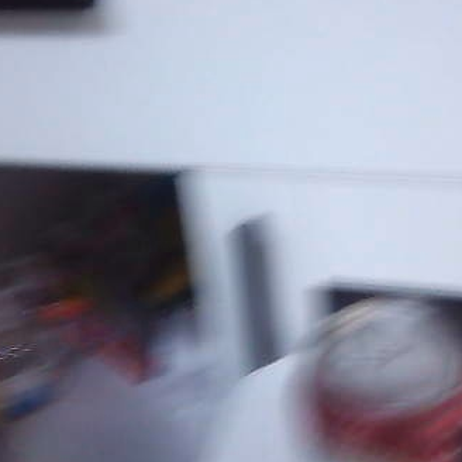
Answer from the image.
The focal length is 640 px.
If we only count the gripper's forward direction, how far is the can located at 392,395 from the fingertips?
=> About 0.073 m along the axis.
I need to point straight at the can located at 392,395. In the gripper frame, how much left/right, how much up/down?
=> Go 0.038 m to the right and 0.078 m down.
